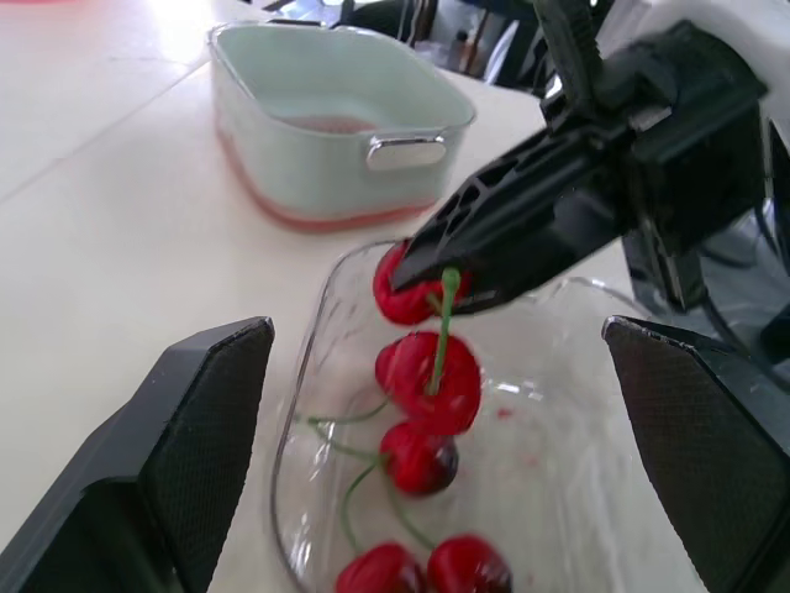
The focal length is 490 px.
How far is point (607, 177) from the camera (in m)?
0.128
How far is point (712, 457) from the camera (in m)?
0.067
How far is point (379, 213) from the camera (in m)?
0.320
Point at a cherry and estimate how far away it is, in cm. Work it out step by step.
Pixel: (464, 565)
Edge pixels: (428, 563), (505, 563)
Span in pixels = 505 - 428 = 77 px
Actual span ≈ 2.8 cm
Distance = focal length × actual span / span in pixels = 490 × 2.8 / 77 = 17.8 cm
